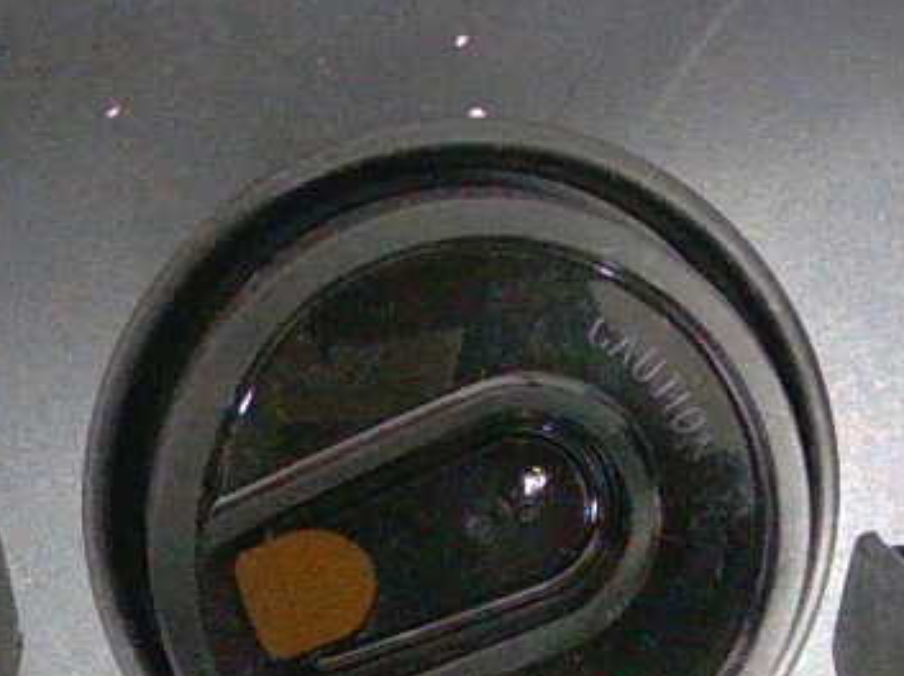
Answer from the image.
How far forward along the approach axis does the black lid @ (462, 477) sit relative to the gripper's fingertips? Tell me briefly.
Around 0.6 in to go.
